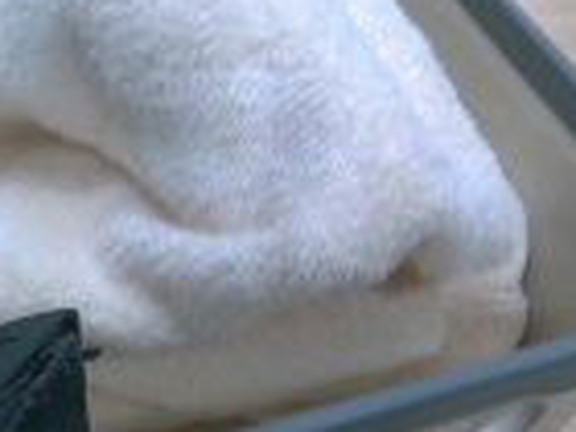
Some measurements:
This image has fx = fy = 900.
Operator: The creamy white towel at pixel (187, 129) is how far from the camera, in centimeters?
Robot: Its depth is about 18.1 centimeters.
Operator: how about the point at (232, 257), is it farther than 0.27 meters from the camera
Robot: No.
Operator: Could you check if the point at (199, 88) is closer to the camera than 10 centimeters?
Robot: No.
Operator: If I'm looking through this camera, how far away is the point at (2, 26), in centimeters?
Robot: About 19.2 centimeters.
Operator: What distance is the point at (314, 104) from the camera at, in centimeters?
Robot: The point at (314, 104) sits about 17.4 centimeters away.
